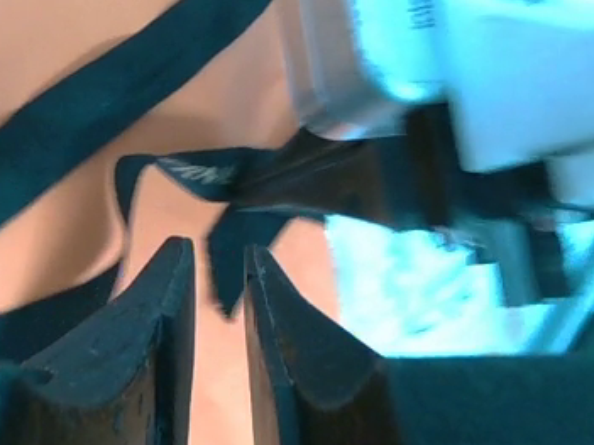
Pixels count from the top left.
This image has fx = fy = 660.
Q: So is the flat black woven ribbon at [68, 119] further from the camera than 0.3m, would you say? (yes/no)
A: No.
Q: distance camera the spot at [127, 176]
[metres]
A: Roughly 0.216m.
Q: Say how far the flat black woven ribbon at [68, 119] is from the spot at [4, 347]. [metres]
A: Roughly 0.072m.
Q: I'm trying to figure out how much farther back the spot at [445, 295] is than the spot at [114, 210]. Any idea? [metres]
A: Roughly 0.171m.
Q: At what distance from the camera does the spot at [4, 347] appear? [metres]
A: Roughly 0.187m.
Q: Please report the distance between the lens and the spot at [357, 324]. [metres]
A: Roughly 0.329m.
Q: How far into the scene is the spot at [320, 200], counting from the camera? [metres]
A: Roughly 0.201m.
